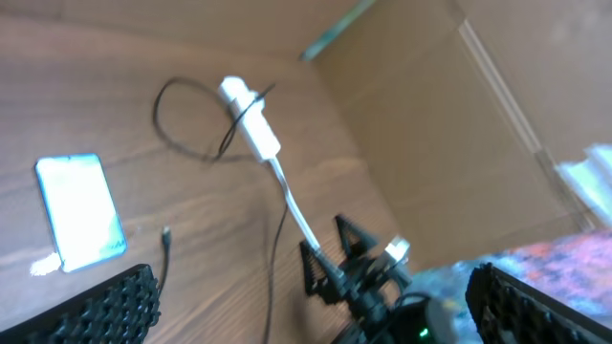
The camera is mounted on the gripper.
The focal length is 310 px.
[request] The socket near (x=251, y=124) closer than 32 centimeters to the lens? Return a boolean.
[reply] False
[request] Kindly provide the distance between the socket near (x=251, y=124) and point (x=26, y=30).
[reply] 40.2 centimeters.
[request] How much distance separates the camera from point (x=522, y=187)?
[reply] 79.9 centimeters.
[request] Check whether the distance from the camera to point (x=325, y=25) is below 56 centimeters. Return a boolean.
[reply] False
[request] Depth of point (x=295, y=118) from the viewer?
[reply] 88.3 centimeters.
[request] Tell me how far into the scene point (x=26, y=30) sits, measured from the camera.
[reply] 48.6 centimeters.
